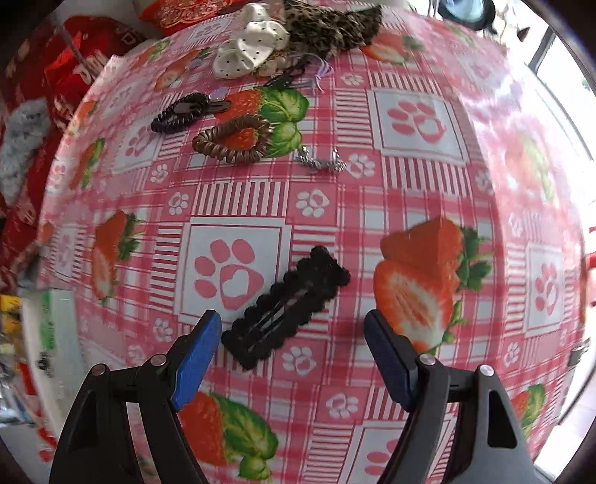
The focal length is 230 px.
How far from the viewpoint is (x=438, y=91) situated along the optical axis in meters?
0.13

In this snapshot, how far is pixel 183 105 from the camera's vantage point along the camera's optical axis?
16.1 cm

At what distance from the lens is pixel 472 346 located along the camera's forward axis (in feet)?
0.34

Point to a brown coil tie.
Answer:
(235,142)

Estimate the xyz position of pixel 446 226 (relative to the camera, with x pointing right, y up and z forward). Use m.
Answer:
(0.096, 0.017, 0.118)

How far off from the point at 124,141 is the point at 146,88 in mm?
100

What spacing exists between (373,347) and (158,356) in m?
0.10

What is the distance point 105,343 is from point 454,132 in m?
0.35

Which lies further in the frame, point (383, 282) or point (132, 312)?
point (132, 312)

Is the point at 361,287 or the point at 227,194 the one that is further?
the point at 227,194

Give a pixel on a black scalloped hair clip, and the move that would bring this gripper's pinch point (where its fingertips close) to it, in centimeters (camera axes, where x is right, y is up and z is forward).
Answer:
(287, 309), offset (-0.4, 0.6, -0.7)

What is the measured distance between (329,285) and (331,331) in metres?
0.03

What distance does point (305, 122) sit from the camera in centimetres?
14.7

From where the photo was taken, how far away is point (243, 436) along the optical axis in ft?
0.39

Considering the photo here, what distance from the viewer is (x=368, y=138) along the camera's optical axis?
0.14 m

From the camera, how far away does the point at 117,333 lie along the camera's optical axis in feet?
0.48

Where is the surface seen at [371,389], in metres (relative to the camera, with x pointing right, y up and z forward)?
(0.047, -0.080, 0.112)

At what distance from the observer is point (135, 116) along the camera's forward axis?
0.628 ft

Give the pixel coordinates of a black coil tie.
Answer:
(179,112)
